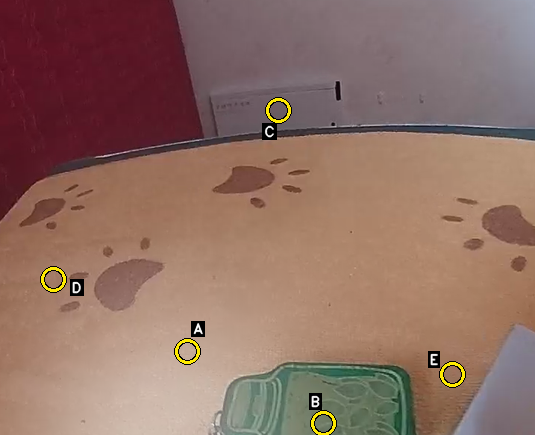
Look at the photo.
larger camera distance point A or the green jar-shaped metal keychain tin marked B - Point A.
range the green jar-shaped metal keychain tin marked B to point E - 6 cm.
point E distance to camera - 16 cm.
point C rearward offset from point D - 119 cm.
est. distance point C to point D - 126 cm.
